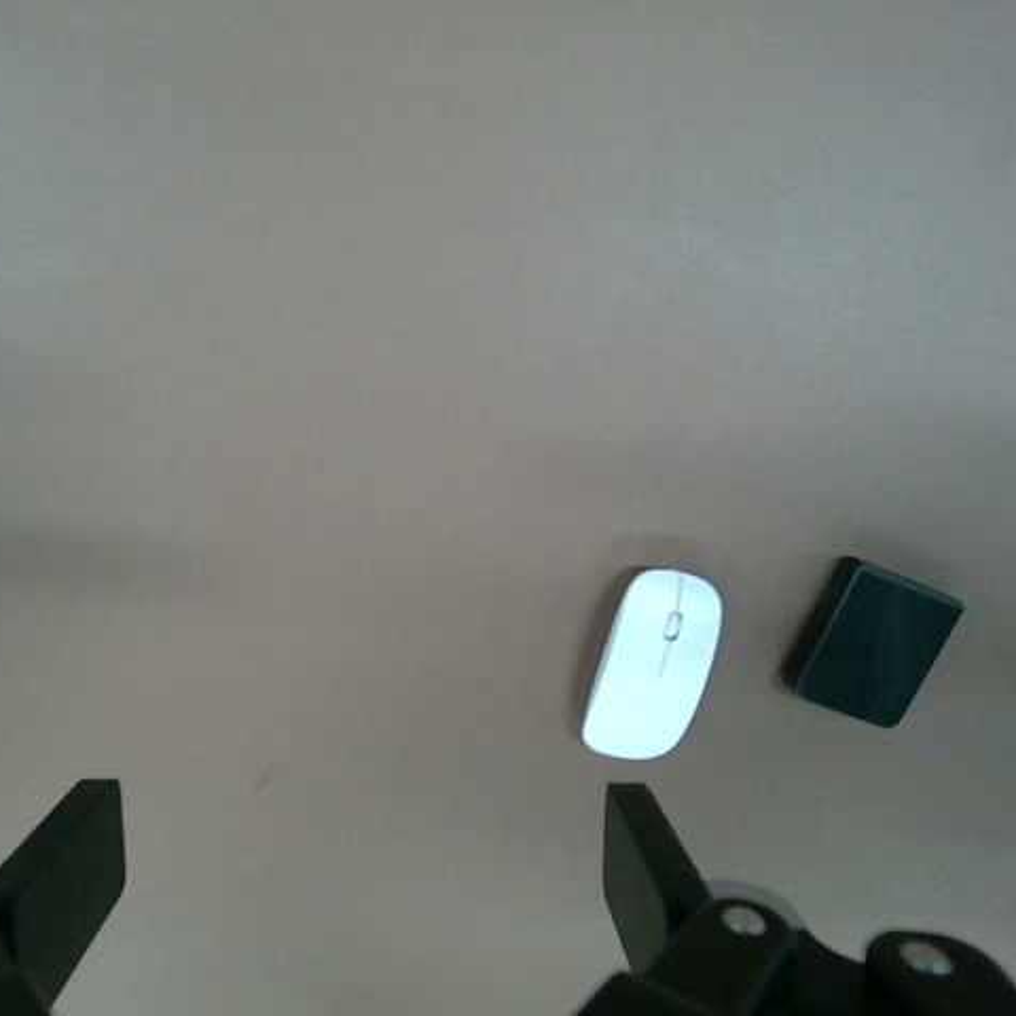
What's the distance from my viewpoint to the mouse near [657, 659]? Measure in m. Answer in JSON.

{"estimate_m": 0.437}

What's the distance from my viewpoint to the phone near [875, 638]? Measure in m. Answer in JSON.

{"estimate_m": 0.454}

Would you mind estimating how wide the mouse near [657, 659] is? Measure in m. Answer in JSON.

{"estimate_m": 0.061}

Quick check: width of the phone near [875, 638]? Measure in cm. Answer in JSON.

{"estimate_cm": 7.9}

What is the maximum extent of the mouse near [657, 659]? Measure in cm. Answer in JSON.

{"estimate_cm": 11.1}

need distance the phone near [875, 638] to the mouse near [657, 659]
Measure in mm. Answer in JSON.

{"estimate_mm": 129}

